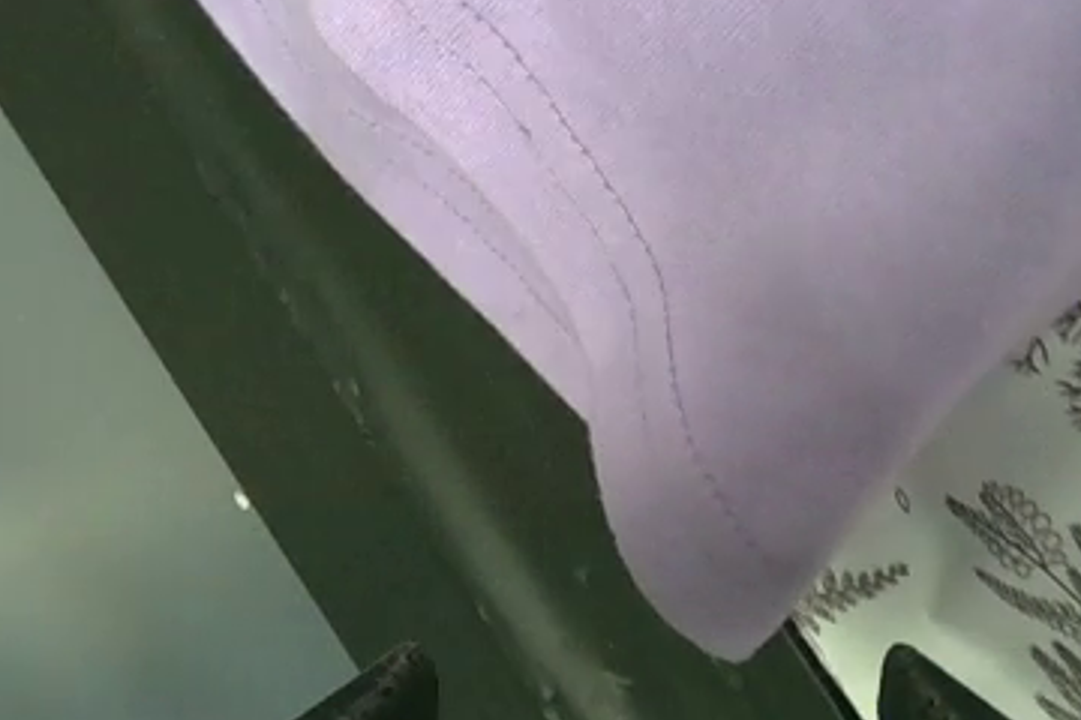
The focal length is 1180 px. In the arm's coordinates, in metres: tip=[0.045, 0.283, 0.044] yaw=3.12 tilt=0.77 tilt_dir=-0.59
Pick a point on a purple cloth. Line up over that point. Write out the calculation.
Purple cloth: pixel (767, 91)
Going straight down, the gripper lands at: (724, 618)
Error right in the image ≈ -0.005 m, after correcting for the viewing angle (in raw pixels, the point is right of the landing spot)
Error up in the image ≈ 0.066 m
Image right, in the arm's axes = (cos(yaw), sin(yaw)) = (cos(3.12), sin(3.12)) = (-1.000, 0.022)
Image up, in the arm's axes = (-sin(yaw), cos(yaw)) = (-0.022, -1.000)
Move = error right × image right + error up × image up = -0.005 × (-1.000, 0.022) + 0.066 × (-0.022, -1.000) = (0.004, -0.066) m
Target = tip + move = (0.045, 0.283) + (0.004, -0.066) = (0.049, 0.217) m
Length of the move = √(0.004² + (-0.066)²) = 0.066 m
Already lined up (within 0.02 m)? 0.066 ≥ 0.02, so no
